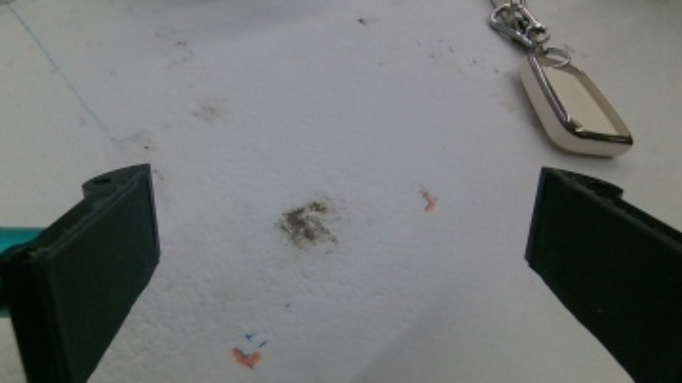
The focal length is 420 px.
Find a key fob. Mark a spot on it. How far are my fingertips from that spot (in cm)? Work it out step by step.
Where the fingertips would meet: at (336, 189), depth: about 11.4 cm
Key fob: at (585, 128), depth: about 20.5 cm
Ahead = object depth - fingertip depth = 20.5 - 11.4 = 9.1 cm
Right of the fingertips: about 13.2 cm
Down from the fingertips: about -2.4 cm
Total distance = sqrt(ahead^2 + right^2 + down^2) = sqrt(9.1^2 + 13.2^2 + (-2.4)^2) = 16.2 cm
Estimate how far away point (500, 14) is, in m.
0.288
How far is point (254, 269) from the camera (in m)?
0.150
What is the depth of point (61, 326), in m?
0.060
